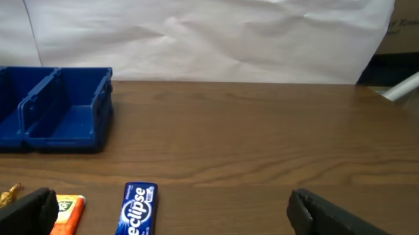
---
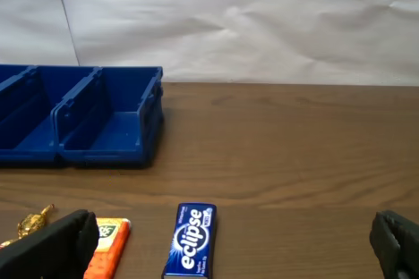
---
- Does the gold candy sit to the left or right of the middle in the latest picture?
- Left.
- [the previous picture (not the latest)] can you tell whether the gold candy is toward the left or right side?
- Left.
